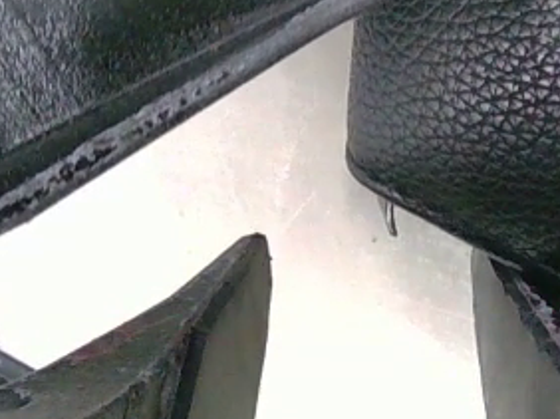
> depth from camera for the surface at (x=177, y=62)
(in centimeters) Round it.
about 9 centimeters
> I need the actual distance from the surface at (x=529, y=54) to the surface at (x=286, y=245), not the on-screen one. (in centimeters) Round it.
about 10 centimeters
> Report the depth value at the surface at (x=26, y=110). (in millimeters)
about 91 millimeters
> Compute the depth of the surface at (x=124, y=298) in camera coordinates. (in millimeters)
about 254 millimeters
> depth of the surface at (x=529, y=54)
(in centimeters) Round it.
about 11 centimeters
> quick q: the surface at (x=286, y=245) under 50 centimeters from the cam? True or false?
true
